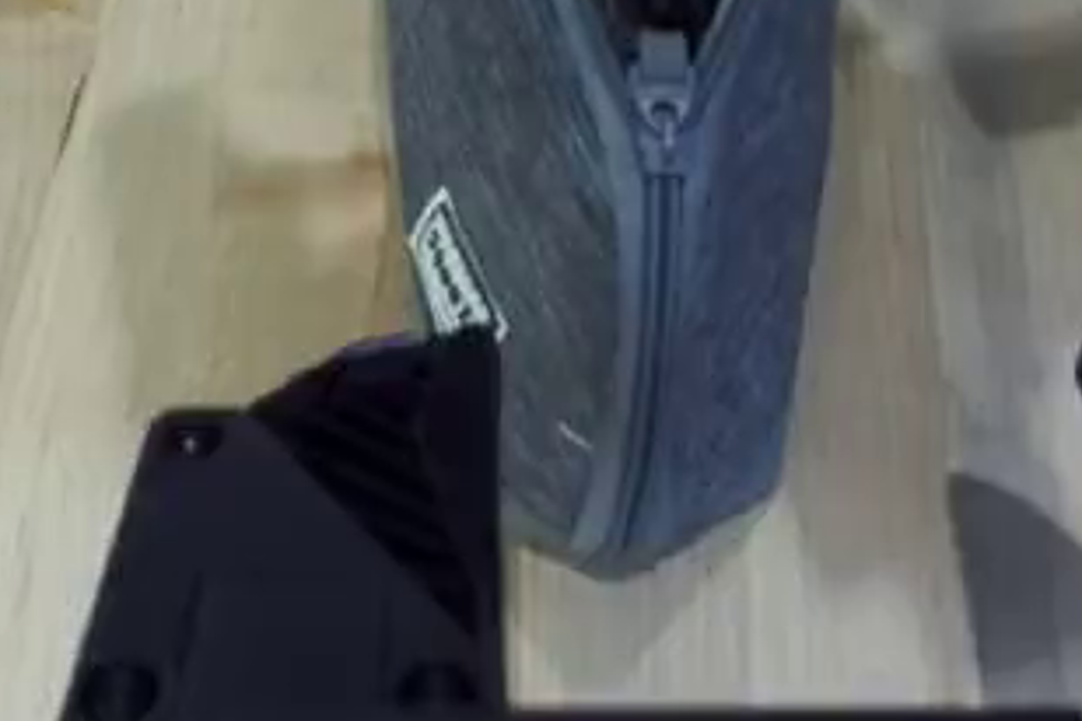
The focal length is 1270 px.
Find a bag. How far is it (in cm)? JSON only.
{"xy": [611, 173], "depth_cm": 22.2}
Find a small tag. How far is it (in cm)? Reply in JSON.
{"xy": [449, 271], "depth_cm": 26.6}
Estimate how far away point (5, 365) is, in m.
0.31
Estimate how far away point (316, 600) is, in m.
0.13
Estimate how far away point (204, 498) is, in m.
0.15
